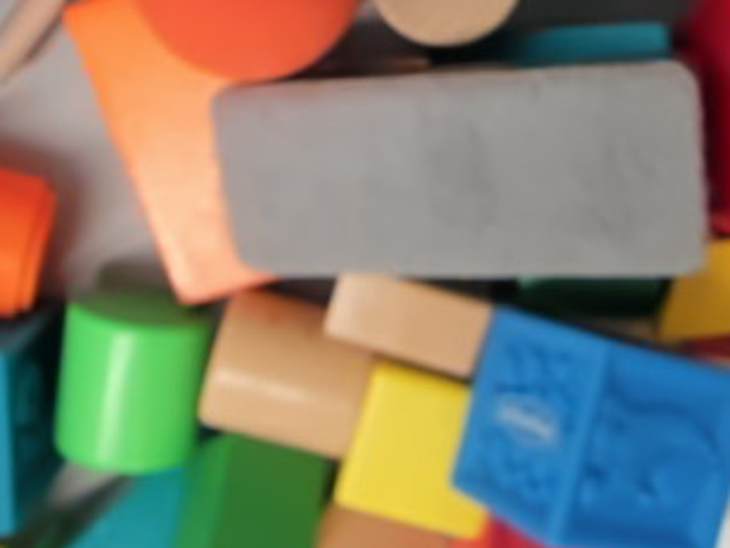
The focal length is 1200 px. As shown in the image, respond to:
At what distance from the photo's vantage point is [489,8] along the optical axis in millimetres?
316

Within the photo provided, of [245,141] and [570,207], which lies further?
[245,141]

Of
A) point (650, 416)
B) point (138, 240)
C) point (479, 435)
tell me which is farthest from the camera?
point (138, 240)

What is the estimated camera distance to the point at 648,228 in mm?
286

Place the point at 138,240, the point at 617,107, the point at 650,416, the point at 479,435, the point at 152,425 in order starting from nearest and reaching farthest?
the point at 617,107 < the point at 650,416 < the point at 479,435 < the point at 152,425 < the point at 138,240

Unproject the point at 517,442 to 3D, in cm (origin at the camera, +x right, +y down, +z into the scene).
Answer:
(4.1, 4.5, 31.7)

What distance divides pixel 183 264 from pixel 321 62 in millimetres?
72

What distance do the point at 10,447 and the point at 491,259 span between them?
146 millimetres

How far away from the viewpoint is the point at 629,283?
0.343 meters

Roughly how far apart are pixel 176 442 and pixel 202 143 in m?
0.089

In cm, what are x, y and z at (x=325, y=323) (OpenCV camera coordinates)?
(-1.1, 1.4, 34.2)

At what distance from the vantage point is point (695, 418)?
31.0 centimetres

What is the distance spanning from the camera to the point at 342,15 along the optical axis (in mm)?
307

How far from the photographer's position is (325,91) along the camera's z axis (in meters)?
0.309

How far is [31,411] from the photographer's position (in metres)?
0.368

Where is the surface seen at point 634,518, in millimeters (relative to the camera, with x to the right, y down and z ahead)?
(69, 63, 306)

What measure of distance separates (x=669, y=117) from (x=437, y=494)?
13.7cm

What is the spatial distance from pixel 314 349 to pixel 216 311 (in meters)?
0.040

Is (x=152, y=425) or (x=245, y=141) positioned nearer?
(x=245, y=141)

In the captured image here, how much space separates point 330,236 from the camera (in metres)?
0.319

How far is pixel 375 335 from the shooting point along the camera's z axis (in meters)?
0.342

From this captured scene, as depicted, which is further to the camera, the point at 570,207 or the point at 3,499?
the point at 3,499

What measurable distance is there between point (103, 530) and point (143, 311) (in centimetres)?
6.6
